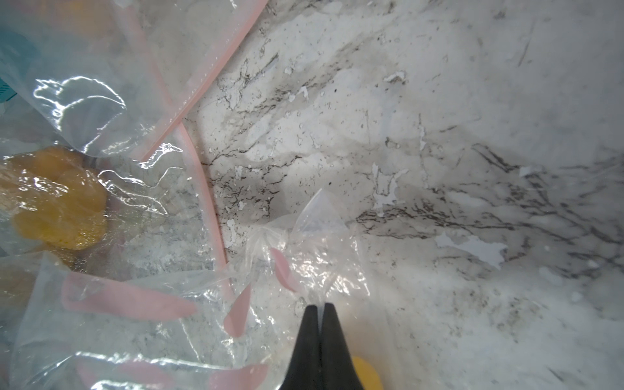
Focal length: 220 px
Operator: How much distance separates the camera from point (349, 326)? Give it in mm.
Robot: around 145 millimetres
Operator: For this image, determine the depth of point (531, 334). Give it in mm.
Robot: around 111 millimetres
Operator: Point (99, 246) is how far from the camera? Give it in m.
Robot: around 0.255 metres
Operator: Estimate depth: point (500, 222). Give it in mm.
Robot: around 115 millimetres
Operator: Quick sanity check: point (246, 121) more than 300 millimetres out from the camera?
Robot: no
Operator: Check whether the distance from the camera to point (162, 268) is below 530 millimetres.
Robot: yes
